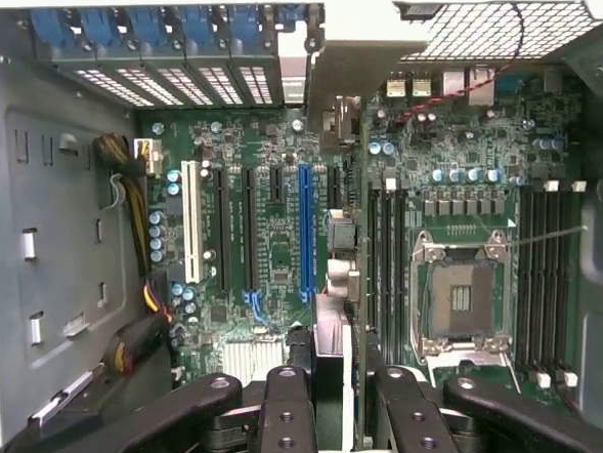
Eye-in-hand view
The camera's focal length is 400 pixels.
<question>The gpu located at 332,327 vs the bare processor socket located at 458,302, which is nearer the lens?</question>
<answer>The gpu sits closer.</answer>
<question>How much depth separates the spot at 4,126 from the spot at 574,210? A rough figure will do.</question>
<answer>That's about 0.13 m.</answer>
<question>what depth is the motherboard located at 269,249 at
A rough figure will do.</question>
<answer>0.30 m.</answer>
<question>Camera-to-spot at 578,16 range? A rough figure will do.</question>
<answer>The spot at 578,16 sits about 0.19 m away.</answer>
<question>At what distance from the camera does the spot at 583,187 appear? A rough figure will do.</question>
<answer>0.28 m from the camera.</answer>
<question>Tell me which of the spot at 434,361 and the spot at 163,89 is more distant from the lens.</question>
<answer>That would be the spot at 434,361.</answer>
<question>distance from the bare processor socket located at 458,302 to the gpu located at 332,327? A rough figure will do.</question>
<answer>My estimate is 0.21 m.</answer>
